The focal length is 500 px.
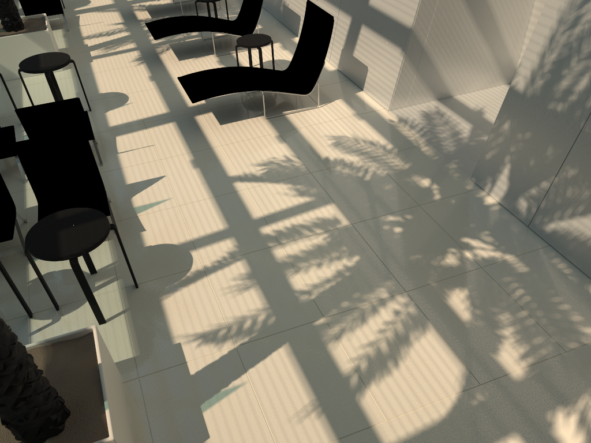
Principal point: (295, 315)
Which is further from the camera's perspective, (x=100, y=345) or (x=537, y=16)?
(x=537, y=16)

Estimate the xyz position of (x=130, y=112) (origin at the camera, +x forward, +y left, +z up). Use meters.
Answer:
(7.46, 2.44, 3.00)

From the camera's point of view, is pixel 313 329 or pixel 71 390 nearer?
pixel 71 390

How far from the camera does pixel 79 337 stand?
3.61m

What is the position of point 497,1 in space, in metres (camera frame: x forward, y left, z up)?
(6.63, -2.66, 4.13)

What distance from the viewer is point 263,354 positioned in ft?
13.8

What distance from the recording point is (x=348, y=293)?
465 centimetres

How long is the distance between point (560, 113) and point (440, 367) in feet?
8.97

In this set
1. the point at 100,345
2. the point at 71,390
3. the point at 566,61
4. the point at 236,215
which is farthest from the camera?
the point at 236,215

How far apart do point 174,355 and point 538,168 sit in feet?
12.9

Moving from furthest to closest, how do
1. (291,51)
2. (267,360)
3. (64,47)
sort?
1. (64,47)
2. (291,51)
3. (267,360)

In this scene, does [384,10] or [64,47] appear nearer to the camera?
[384,10]

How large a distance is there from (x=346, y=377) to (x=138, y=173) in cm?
398

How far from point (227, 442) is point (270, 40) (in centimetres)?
669

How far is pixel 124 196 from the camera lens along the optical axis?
5.92m

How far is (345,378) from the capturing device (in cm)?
400

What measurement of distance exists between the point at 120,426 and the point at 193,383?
80 cm

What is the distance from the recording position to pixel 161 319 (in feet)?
14.8

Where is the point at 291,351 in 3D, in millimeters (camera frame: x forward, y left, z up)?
(4204, 36, -305)

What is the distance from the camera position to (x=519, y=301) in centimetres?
449

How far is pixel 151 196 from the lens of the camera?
5.90 meters

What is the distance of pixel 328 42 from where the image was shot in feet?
22.1

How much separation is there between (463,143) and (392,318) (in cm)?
328
